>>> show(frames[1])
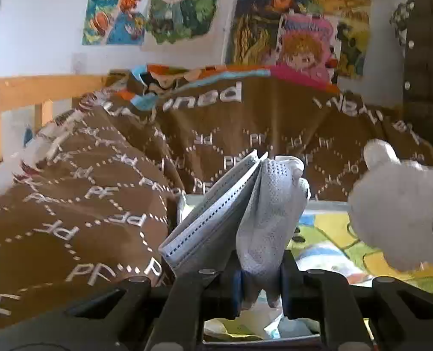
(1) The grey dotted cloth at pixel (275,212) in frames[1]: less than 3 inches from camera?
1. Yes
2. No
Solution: 2.
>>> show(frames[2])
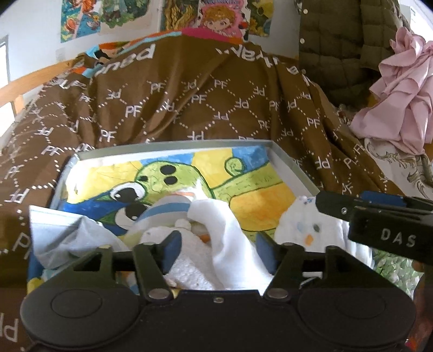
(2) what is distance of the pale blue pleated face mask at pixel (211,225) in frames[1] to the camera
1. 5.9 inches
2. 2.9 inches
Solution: 1.
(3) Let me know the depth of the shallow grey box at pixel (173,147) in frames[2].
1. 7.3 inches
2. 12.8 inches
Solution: 2.
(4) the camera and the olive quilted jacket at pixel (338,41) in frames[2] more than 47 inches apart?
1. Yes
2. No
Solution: 2.
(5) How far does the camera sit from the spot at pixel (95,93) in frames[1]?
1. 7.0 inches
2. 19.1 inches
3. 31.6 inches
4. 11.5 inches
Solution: 3.
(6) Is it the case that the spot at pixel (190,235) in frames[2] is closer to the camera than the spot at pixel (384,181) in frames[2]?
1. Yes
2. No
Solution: 1.
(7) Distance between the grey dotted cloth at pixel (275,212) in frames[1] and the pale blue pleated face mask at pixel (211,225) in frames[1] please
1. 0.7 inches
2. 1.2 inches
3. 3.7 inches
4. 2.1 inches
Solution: 2.
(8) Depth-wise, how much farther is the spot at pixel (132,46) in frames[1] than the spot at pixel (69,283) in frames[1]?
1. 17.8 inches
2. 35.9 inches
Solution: 2.
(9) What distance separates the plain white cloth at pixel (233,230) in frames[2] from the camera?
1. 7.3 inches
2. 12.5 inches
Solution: 1.
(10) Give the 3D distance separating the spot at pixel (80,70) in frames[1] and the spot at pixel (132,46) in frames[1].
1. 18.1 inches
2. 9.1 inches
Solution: 2.
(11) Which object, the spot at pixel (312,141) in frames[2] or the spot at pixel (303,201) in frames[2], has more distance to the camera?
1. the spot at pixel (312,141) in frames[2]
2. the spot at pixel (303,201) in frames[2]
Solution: 1.
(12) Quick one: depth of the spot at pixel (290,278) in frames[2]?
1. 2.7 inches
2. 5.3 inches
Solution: 1.
